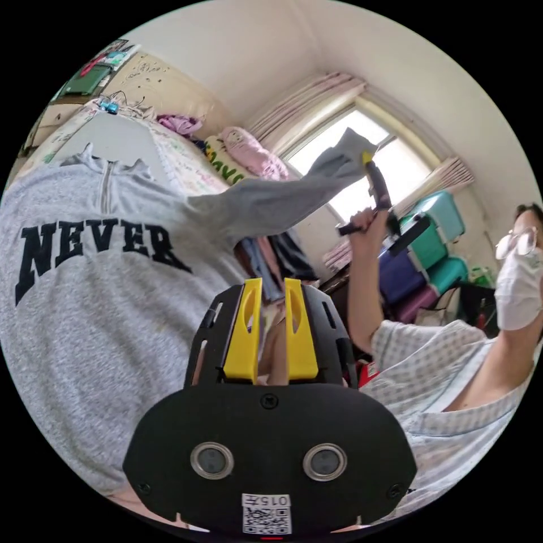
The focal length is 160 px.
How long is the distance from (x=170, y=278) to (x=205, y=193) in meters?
0.540

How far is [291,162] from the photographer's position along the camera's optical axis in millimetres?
1778

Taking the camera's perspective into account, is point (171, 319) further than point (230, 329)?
Yes

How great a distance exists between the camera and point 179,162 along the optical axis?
2.020 feet

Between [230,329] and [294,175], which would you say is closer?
[230,329]

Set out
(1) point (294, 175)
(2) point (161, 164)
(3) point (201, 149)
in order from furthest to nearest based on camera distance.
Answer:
(1) point (294, 175)
(3) point (201, 149)
(2) point (161, 164)

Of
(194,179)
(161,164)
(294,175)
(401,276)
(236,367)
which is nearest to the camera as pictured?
(236,367)

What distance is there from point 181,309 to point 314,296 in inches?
8.23

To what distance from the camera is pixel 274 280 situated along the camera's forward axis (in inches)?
18.26

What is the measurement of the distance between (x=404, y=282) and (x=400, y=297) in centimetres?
11.3

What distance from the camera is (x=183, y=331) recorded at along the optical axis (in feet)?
0.649

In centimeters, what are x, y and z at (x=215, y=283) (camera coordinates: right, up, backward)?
(-12.3, -1.5, -31.9)

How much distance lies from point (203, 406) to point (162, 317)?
194mm

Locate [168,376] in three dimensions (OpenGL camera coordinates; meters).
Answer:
(-0.123, -0.117, -0.138)

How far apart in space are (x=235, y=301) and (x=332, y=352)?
0.208ft

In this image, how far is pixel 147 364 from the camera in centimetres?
12.8

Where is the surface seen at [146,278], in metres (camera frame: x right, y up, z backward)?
(-0.193, -0.003, -0.195)

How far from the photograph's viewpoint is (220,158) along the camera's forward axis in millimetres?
1154

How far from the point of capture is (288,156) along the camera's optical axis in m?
1.742

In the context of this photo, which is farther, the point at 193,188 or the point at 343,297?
the point at 343,297

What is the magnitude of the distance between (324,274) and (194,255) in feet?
4.635

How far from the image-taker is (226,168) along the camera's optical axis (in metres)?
1.132

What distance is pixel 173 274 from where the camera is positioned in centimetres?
24.4
